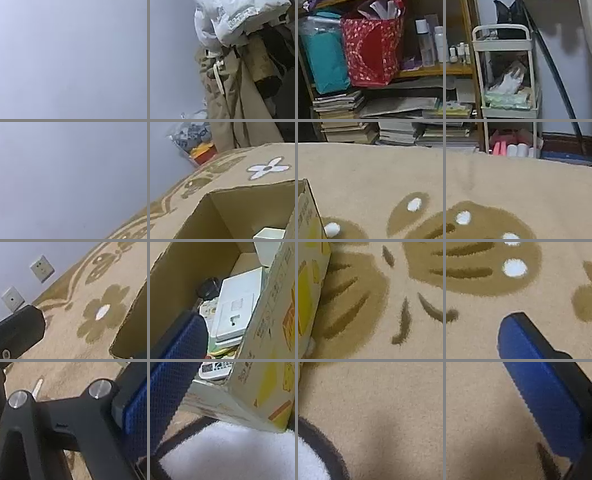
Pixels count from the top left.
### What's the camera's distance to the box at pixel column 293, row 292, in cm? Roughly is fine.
32

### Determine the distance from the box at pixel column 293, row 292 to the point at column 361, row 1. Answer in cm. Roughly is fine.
111

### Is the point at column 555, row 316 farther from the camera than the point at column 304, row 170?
No.

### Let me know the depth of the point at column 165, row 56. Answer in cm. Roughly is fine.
138

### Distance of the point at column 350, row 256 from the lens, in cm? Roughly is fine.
42

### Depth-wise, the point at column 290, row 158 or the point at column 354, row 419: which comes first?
point at column 354, row 419

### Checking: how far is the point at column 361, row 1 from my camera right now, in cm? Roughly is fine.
97

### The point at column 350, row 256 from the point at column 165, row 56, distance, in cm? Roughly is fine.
147

